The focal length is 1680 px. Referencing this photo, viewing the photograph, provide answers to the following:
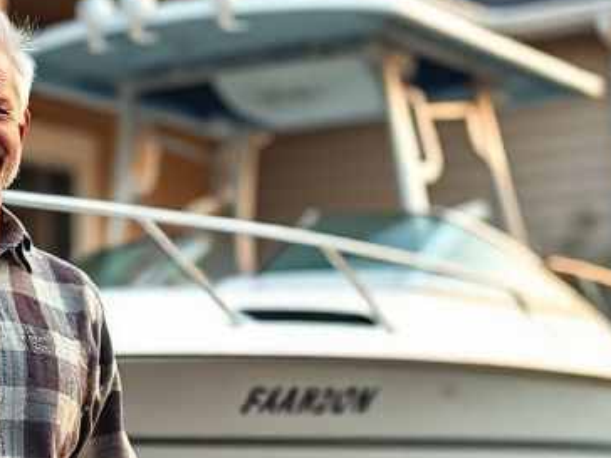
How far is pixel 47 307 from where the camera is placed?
245 cm

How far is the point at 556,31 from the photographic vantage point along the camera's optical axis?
38.1ft

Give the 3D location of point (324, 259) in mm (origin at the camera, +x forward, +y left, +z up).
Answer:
(5640, -64, -101)

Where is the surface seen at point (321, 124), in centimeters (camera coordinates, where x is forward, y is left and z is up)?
(693, -6, 43)

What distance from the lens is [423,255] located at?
581cm

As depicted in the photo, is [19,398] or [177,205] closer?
[19,398]

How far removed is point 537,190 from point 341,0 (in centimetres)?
613

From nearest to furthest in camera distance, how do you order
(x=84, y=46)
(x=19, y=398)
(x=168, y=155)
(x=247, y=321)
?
(x=19, y=398), (x=247, y=321), (x=84, y=46), (x=168, y=155)

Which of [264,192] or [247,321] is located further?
[264,192]

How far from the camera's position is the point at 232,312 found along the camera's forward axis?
4503mm

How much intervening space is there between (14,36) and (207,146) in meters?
5.52

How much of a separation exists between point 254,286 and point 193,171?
5.64 meters

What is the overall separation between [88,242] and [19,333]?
7630mm

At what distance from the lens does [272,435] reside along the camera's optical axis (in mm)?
4703

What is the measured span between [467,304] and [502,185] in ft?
5.15

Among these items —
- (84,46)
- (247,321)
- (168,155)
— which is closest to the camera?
(247,321)

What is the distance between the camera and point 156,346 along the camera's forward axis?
433 cm

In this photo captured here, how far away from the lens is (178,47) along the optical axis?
6.21m

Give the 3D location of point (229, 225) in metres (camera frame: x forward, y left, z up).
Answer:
(4.27, 0.19, 0.01)

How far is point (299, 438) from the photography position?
4751mm

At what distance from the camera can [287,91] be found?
6.58 m

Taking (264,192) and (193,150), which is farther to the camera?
(264,192)

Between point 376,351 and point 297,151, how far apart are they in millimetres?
7169
